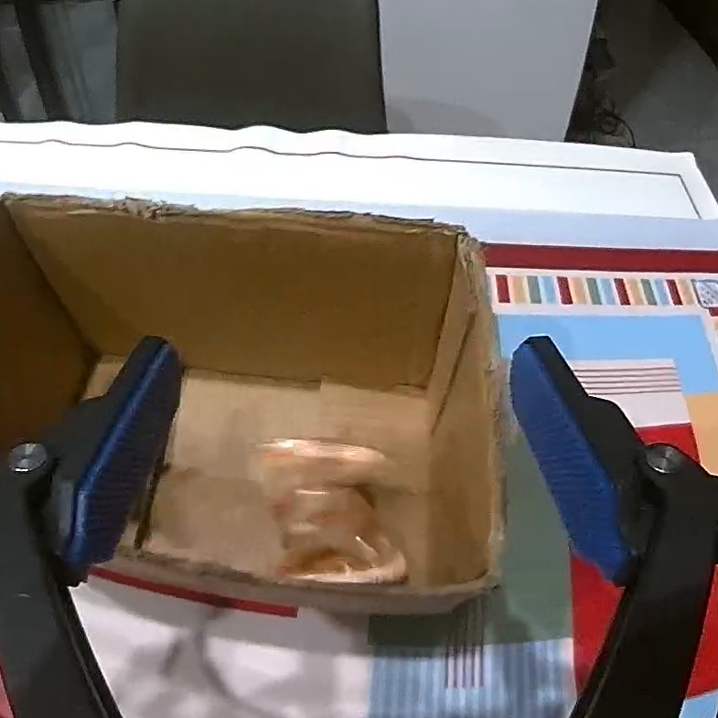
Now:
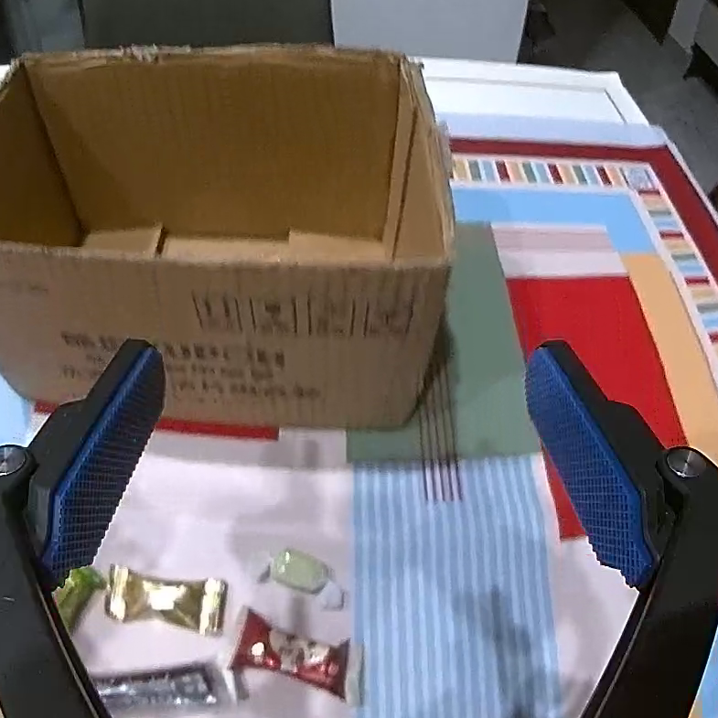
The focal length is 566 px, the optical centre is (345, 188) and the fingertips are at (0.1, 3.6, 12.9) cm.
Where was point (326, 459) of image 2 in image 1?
[345, 642]
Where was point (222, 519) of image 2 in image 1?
[234, 690]
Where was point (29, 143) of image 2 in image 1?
[22, 279]
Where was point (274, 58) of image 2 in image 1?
[297, 225]
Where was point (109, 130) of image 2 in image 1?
[112, 271]
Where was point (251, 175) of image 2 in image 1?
[276, 328]
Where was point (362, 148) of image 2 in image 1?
[406, 311]
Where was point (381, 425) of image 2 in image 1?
[408, 613]
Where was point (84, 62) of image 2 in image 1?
[71, 209]
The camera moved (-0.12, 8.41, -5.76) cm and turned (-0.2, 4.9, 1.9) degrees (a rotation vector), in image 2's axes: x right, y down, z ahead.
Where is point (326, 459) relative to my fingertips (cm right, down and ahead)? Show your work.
In image 1: (345, 642)
Lens distortion: too large to triangulate
Estimated depth ~ 27.8 cm
Right of the camera ~ -1.0 cm
Down from the camera ~ 14.5 cm
From the fingertips = (right, down, depth) - fingertips = (-1.0, 14.5, 27.8) - (0.1, 3.6, 12.9) = (-1.1, 10.9, 14.9) cm
Would closing now pinch that exact spot? no
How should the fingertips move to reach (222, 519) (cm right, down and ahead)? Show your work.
In image 1: (234, 690)
Lens distortion: too large to triangulate
Estimated depth ~ 24.8 cm
Right of the camera ~ -6.2 cm
Down from the camera ~ 16.9 cm
From the fingertips = (right, down, depth) - fingertips = (-6.2, 16.9, 24.8) - (0.1, 3.6, 12.9) = (-6.3, 13.3, 11.9) cm
Would closing now pinch that exact spot? no
